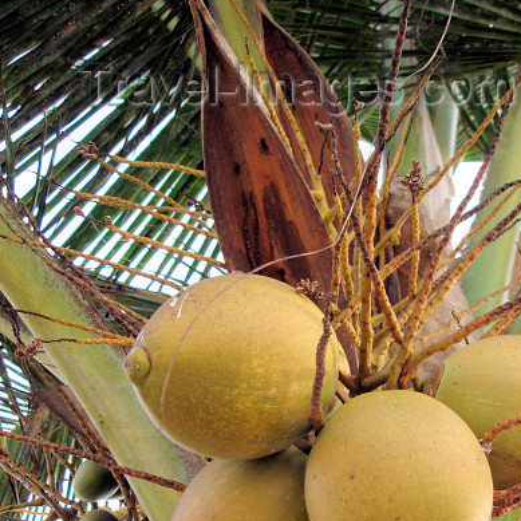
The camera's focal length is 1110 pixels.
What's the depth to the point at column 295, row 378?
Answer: Around 119.8 centimeters.
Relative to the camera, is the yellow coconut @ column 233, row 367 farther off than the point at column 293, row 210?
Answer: No.
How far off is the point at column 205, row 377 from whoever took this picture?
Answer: Around 116.4 centimeters.
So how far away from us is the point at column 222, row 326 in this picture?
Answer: Around 117.2 centimeters.
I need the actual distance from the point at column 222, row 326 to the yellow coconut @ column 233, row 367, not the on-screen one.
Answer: Around 4.6 centimeters.
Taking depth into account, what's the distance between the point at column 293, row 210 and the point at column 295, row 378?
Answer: Around 46.4 centimeters.
